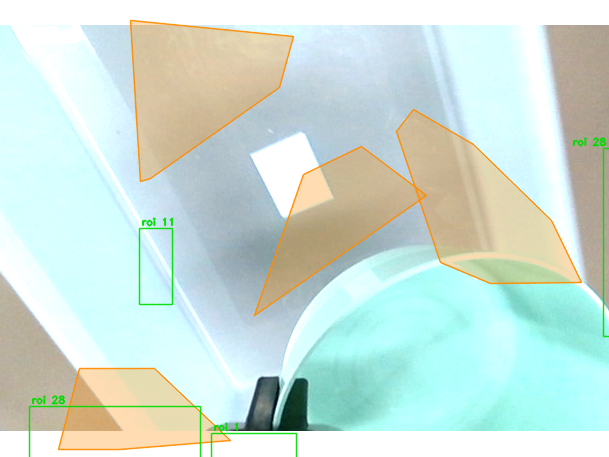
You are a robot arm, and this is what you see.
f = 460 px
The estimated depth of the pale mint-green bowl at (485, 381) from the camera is 7.9 in.
